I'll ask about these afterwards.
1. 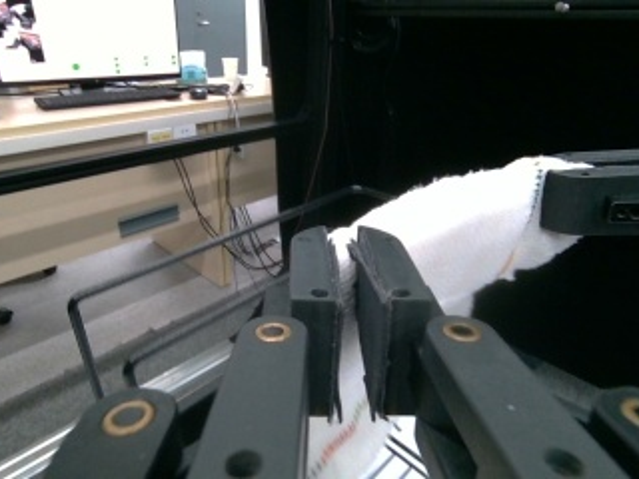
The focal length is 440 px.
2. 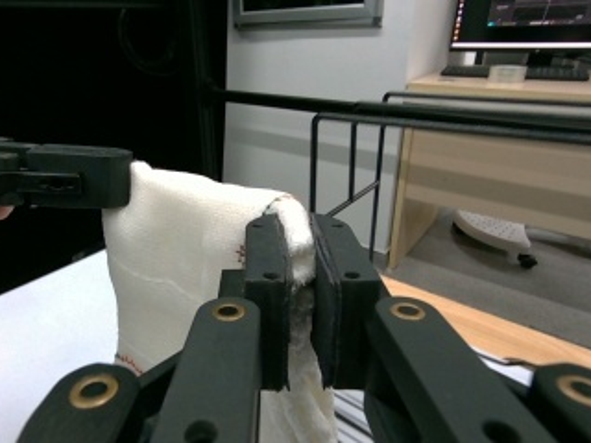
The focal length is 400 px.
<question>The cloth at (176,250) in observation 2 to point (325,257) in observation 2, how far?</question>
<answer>0.09m.</answer>
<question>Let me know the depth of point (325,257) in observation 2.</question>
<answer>0.09m.</answer>
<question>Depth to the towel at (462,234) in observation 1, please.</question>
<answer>0.16m.</answer>
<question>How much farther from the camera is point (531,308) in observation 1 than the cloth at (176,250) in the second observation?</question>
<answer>1.12m.</answer>
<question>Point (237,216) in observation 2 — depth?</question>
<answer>0.12m.</answer>
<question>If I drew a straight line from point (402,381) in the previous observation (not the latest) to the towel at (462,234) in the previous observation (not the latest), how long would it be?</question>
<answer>0.09m.</answer>
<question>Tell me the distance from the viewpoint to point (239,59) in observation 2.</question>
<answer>1.71m.</answer>
